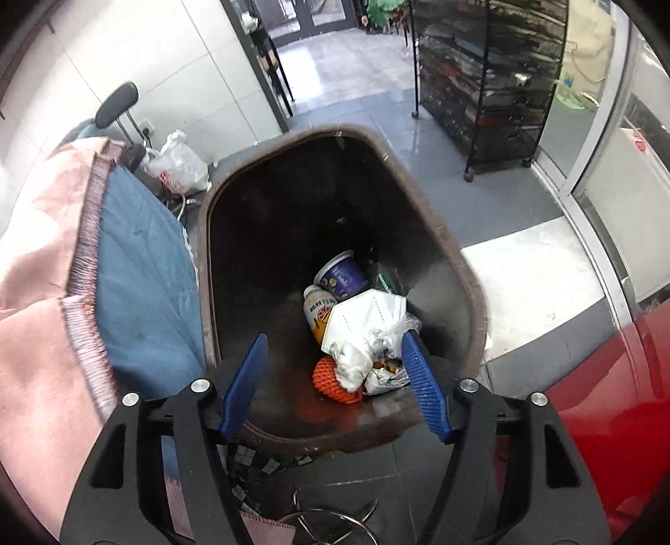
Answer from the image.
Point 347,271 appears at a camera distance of 447 millimetres.
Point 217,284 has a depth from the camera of 226 millimetres.
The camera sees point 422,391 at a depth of 84 millimetres.
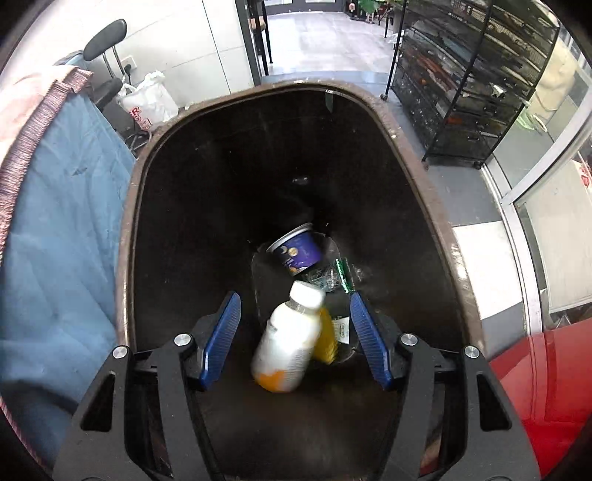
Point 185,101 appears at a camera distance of 999 millimetres.
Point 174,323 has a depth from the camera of 161 millimetres.
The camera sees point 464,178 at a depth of 733 millimetres.
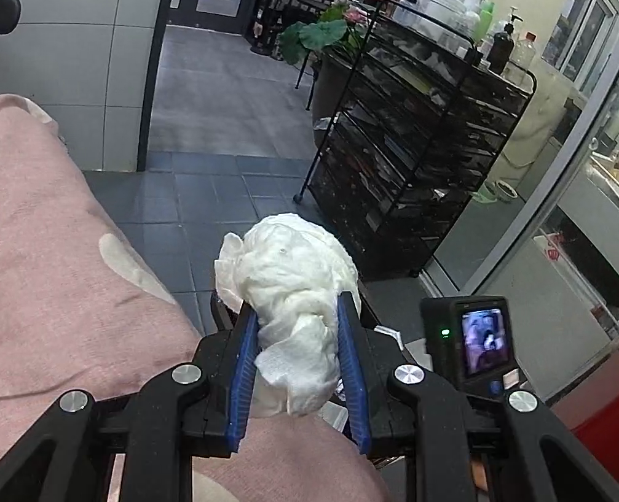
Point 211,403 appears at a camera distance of 76 millimetres.
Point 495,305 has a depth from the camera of 264 millimetres.
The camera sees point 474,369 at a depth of 224 millimetres.
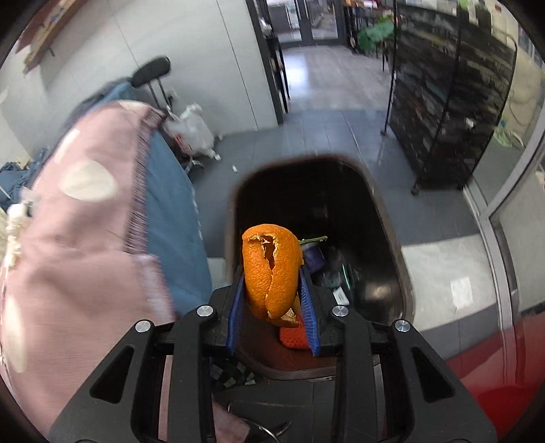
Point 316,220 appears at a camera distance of 442 millimetres.
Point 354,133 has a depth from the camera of 1110 millimetres.
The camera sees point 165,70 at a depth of 748 millimetres.
